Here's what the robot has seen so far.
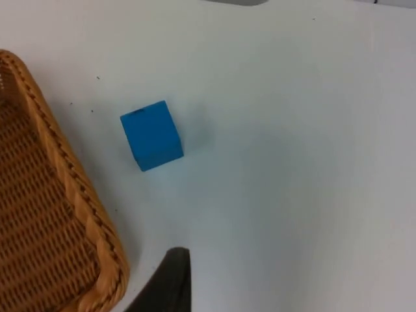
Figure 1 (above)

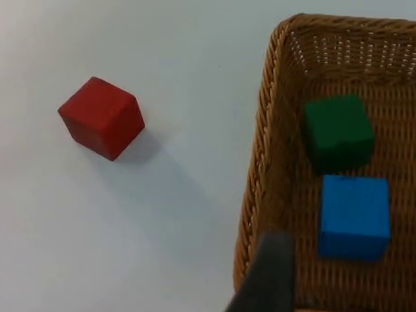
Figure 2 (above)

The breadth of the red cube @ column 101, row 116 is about 2.7 inches.
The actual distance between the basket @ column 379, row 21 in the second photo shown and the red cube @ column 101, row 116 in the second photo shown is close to 10.7 inches.
